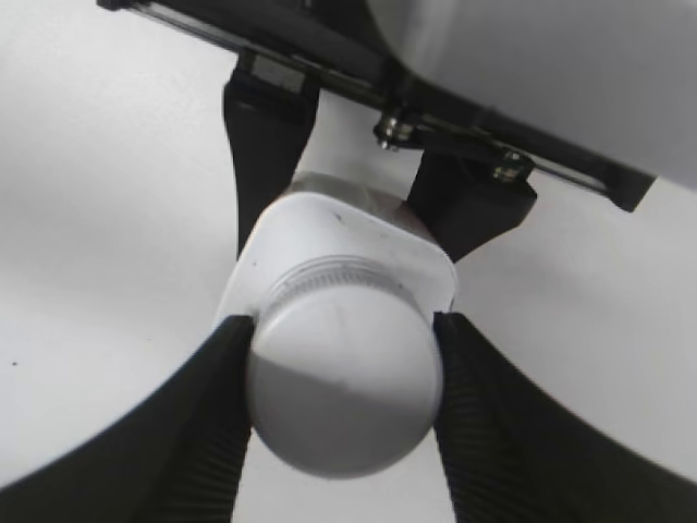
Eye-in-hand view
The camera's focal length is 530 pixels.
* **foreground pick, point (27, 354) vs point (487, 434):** Point (487, 434).
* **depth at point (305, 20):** 13.0 cm.
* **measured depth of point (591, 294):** 24.5 cm.
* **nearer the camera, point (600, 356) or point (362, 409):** Point (362, 409).
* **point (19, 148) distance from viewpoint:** 21.5 cm.
